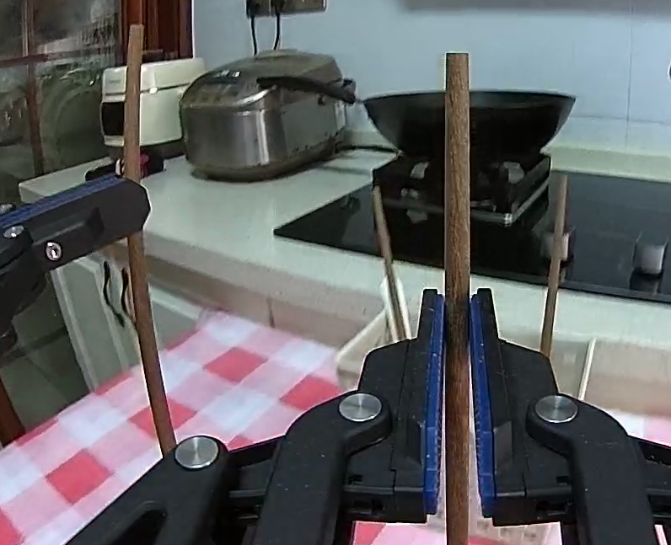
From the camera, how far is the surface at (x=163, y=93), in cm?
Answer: About 108.8 centimeters.
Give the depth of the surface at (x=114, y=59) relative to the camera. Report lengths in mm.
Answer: About 1331 millimeters.
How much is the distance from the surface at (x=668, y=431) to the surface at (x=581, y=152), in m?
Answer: About 0.631 meters.
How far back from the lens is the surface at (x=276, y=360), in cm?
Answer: About 58.4 centimeters.
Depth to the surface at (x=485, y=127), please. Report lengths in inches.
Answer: About 23.4 inches.
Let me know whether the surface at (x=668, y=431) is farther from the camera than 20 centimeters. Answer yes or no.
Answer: Yes.
